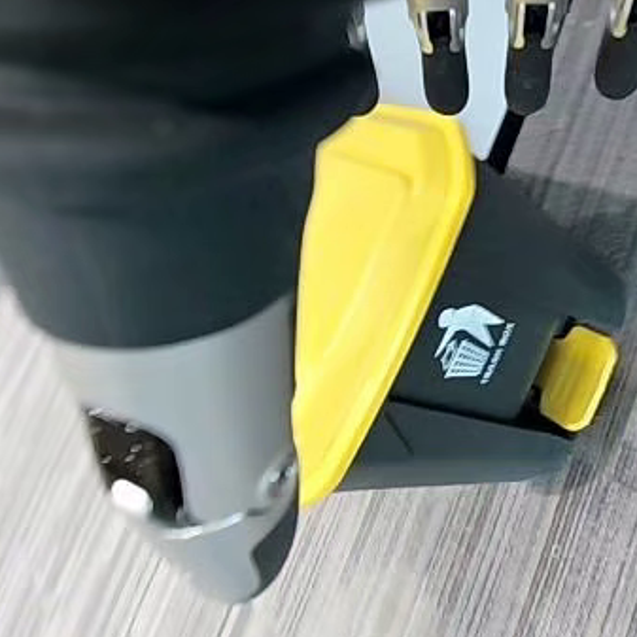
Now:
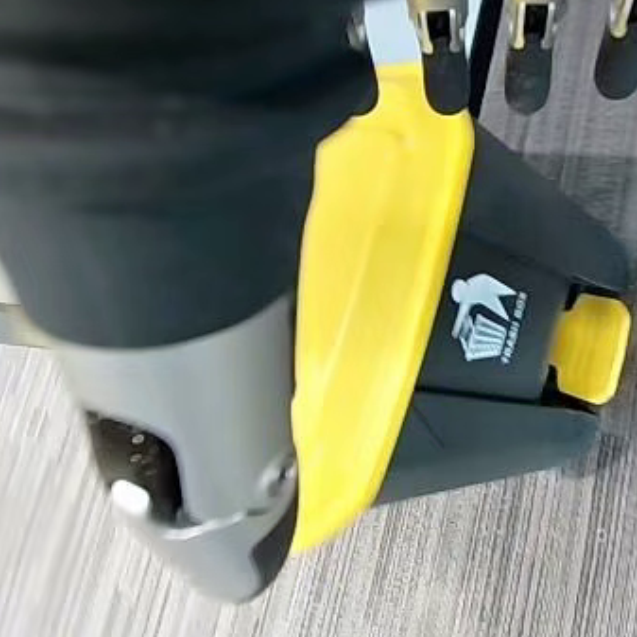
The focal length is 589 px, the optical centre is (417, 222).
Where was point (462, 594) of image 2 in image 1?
[425, 578]
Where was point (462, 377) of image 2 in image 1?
[438, 393]
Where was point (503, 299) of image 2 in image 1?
[490, 328]
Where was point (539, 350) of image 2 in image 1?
[520, 376]
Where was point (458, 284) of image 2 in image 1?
[447, 312]
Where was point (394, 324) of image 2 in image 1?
[376, 342]
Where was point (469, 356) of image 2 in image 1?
[448, 375]
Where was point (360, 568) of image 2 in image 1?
[342, 536]
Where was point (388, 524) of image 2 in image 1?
[372, 501]
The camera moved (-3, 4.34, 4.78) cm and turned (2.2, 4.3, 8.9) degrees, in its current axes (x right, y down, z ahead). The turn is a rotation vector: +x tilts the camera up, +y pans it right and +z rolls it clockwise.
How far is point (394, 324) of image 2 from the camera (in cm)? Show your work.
Same point in image 1: (376, 342)
Lens distortion: small
Corrected for the turn = (376, 342) rotated by (-2.2, -4.3, -8.9) degrees = (352, 375)
Disparity in y = 375 - 324 = 51 px
Pixels from centre = 375 - 222 = 153 px
Depth = (focal length * move down - pixels from centre * move ahead) / disparity = (589 * 4.34 - 153 * 4.78) / 51 = (2556.26 - 731.34) / 51 = 1824.92 / 51 = 35.8 cm
